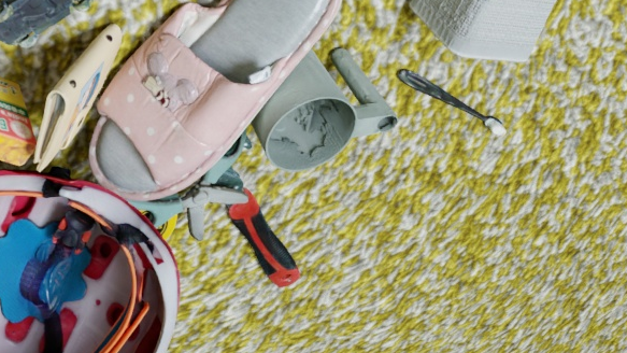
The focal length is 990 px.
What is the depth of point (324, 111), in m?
0.822
